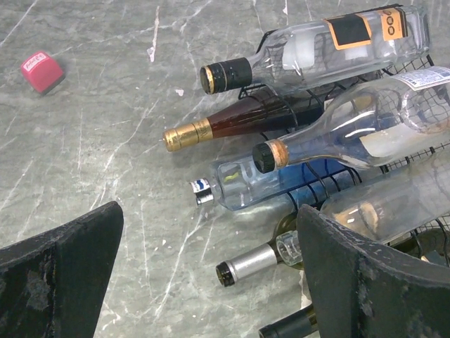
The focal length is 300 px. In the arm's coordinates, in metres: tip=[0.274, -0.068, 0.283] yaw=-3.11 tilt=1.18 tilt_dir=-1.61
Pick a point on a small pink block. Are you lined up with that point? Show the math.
Small pink block: pixel (43, 73)
Going straight down, the gripper lands at: (179, 239)
Gap right in the picture ≈ -0.192 m
Gap up in the picture ≈ 0.206 m
Picture right, in the arm's axes = (cos(yaw), sin(yaw)) = (cos(-3.11), sin(-3.11)) = (-1.000, -0.032)
Picture up, in the arm's axes = (-sin(yaw), cos(yaw)) = (0.032, -1.000)
Move = gap right × picture right + gap up × picture up = -0.192 × (-1.000, -0.032) + 0.206 × (0.032, -1.000) = (0.199, -0.200) m
Goal = tip + move = (0.274, -0.068) + (0.199, -0.200) = (0.473, -0.268) m
Length of the move = √(0.199² + (-0.200)²) = 0.282 m
Lined up (within 0.02 m)? 0.282 ≥ 0.02, so no
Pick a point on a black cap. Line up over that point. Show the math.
Black cap: pixel (262, 154)
Going straight down, the gripper lands at: (179, 239)
Gap right in the picture ≈ 0.064 m
Gap up in the picture ≈ 0.069 m
Picture right, in the arm's axes = (cos(yaw), sin(yaw)) = (cos(-3.11), sin(-3.11)) = (-1.000, -0.032)
Picture up, in the arm's axes = (-sin(yaw), cos(yaw)) = (0.032, -1.000)
Move = gap right × picture right + gap up × picture up = 0.064 × (-1.000, -0.032) + 0.069 × (0.032, -1.000) = (-0.062, -0.071) m
Goal = tip + move = (0.274, -0.068) + (-0.062, -0.071) = (0.212, -0.139) m
Length of the move = √((-0.062)² + (-0.071)²) = 0.094 m
Already lined up (within 0.02 m)? 0.094 ≥ 0.02, so no
